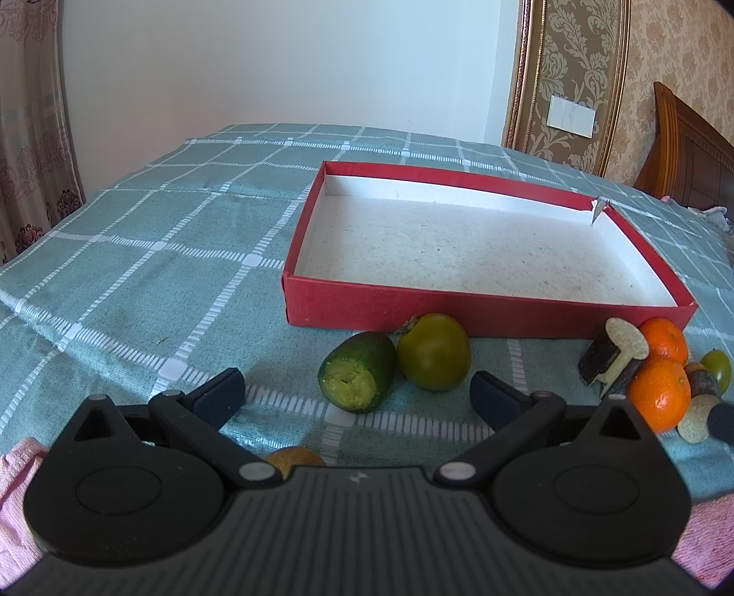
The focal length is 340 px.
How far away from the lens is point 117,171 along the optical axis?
29.71 inches

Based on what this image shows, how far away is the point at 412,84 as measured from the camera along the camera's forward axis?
73.4 cm

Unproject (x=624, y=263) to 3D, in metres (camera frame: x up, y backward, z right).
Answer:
(0.027, -0.269, 0.270)

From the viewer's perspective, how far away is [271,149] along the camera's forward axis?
46.1 centimetres

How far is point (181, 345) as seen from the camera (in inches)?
6.60

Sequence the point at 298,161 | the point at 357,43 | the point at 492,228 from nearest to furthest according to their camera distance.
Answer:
1. the point at 492,228
2. the point at 298,161
3. the point at 357,43

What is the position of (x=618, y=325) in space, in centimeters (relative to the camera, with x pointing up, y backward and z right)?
(-2.0, -15.1, 14.7)

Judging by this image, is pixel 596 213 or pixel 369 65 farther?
pixel 369 65

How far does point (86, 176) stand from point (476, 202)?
1046 millimetres

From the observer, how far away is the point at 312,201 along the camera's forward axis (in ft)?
0.825

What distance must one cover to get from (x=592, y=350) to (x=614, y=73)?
3.329 feet

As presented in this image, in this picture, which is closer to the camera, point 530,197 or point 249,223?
point 249,223

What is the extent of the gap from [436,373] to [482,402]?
2.6 cm

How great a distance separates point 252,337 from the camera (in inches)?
7.02

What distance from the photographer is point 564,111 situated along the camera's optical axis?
0.704 m

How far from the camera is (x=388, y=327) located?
17.7 cm

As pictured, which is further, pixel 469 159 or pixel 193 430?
pixel 469 159

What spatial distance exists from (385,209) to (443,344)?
184 millimetres

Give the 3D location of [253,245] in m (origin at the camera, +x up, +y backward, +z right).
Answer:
(0.034, -0.252, -0.080)

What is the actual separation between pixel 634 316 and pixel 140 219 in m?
0.415

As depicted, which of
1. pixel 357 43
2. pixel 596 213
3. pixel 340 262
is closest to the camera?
pixel 340 262

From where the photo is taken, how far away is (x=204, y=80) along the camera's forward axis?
66.5 centimetres

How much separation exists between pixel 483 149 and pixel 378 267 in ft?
1.494
